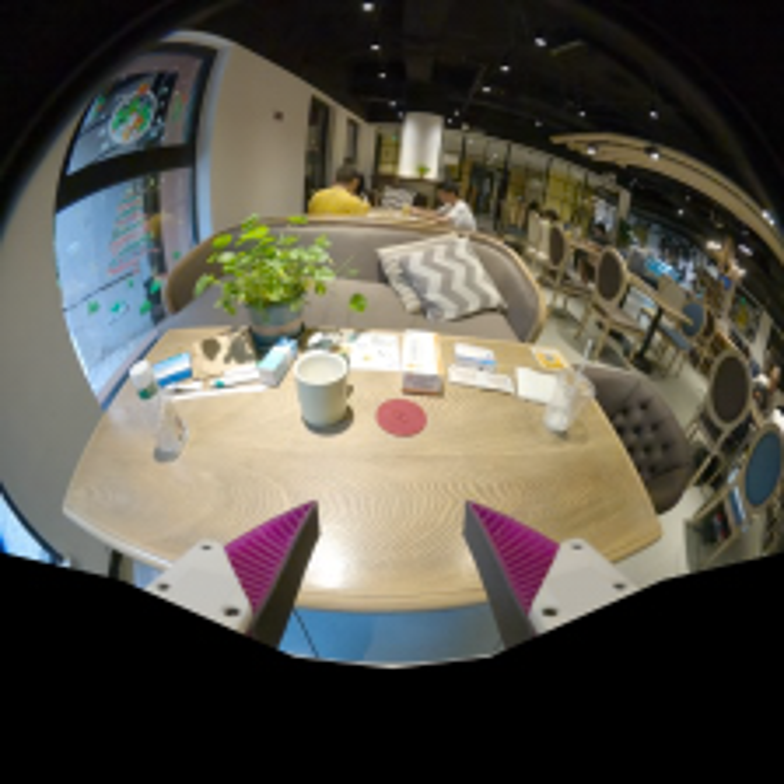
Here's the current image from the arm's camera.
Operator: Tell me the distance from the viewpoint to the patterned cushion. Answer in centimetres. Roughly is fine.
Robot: 131
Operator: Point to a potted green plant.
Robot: column 267, row 271
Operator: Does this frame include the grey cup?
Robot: Yes
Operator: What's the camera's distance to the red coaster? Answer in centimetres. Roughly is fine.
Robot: 54
